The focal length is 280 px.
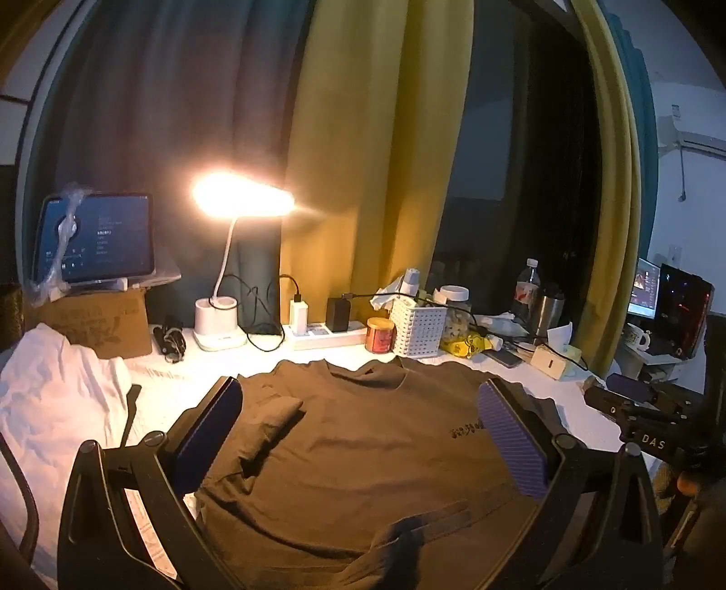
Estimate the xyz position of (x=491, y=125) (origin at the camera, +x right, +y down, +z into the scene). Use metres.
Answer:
(0.525, -0.700, 0.872)

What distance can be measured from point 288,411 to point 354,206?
0.374 m

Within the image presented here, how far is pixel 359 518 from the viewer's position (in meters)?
0.218

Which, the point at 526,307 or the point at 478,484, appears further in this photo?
the point at 526,307

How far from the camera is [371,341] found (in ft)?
1.877

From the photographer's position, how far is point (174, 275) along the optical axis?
15.23 inches

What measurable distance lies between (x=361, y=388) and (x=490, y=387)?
0.371 meters

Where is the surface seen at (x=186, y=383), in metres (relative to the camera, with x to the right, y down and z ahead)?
(-0.272, 0.130, 0.360)

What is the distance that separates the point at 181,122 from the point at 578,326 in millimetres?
1155

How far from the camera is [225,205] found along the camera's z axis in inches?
13.64

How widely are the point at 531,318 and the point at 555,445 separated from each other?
72.5cm

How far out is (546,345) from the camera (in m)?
0.529

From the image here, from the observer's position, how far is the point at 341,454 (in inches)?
11.93

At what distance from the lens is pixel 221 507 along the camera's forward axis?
19.1cm

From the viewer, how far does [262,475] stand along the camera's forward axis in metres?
0.249

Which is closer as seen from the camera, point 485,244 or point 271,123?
point 271,123

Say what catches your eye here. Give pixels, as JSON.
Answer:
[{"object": "crumpled white garment", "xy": [50, 399]}]

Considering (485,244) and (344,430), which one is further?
(485,244)
